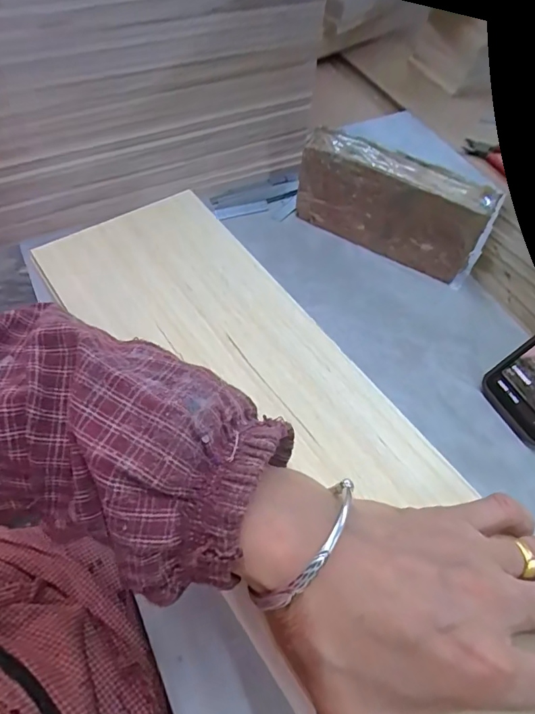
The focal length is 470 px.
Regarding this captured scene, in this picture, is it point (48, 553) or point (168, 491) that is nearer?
point (168, 491)

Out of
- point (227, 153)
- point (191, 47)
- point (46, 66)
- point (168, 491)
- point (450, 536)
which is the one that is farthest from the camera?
point (227, 153)

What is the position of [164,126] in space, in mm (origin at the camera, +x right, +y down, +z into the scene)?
(-112, -249, 505)

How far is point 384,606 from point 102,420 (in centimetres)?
11.9

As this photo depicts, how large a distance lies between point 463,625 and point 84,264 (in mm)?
291

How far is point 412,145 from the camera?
0.70 meters

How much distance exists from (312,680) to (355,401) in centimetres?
13.4

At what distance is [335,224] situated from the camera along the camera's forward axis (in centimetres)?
56.1

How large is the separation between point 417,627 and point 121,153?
0.51 meters

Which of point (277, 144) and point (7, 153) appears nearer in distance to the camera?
point (7, 153)

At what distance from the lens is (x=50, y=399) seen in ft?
0.58

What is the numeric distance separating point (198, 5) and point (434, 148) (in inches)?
15.58

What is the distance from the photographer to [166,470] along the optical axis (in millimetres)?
161

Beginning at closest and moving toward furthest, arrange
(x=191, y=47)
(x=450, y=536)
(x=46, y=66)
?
1. (x=450, y=536)
2. (x=46, y=66)
3. (x=191, y=47)

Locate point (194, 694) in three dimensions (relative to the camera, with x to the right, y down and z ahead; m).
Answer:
(-0.049, 0.225, 0.311)

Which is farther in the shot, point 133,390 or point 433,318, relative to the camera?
point 433,318

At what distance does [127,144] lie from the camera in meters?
0.50

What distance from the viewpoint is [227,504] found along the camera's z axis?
164mm

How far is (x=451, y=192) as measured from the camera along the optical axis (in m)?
0.47

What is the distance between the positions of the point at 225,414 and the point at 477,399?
0.35 meters

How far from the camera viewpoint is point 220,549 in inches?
6.41

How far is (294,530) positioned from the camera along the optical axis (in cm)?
17.0

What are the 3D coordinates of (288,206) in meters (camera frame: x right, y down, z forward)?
(0.026, -0.190, 0.590)
